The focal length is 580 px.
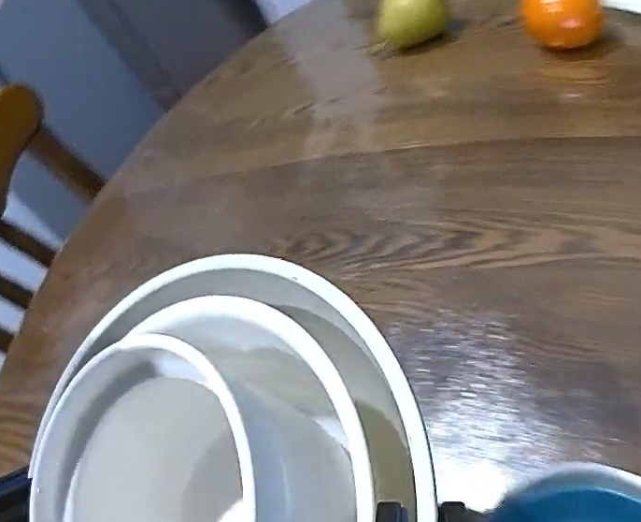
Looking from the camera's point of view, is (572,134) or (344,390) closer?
(344,390)

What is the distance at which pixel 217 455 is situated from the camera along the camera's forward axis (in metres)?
0.155

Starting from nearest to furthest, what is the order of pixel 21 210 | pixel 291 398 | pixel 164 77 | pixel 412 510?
pixel 412 510 < pixel 291 398 < pixel 164 77 < pixel 21 210

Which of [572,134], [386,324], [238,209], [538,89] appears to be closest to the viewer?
[386,324]

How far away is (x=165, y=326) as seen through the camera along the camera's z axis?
0.160 m

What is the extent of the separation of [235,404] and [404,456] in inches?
1.53

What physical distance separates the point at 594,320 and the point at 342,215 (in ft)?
0.561

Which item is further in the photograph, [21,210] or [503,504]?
[21,210]

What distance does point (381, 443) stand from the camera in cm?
12.2

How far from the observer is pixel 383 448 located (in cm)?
12.1

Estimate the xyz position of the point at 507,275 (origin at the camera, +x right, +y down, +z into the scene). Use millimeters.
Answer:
(91, 6, 273)

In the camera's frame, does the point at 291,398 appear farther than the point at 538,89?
No

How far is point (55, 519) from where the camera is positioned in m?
0.140

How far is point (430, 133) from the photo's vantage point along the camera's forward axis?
37.5cm

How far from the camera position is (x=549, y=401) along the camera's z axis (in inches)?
8.73

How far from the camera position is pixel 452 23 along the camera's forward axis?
0.468m

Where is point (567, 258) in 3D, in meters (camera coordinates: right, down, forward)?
(0.119, -0.004, 0.264)

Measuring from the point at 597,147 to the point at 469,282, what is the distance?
0.384 ft

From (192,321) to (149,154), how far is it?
45.1 centimetres

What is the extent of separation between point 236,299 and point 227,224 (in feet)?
0.891

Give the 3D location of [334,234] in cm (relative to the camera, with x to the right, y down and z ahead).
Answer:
(0.9, -1.6, 34.9)

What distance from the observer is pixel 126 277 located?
0.433 meters

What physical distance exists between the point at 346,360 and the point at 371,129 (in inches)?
11.68
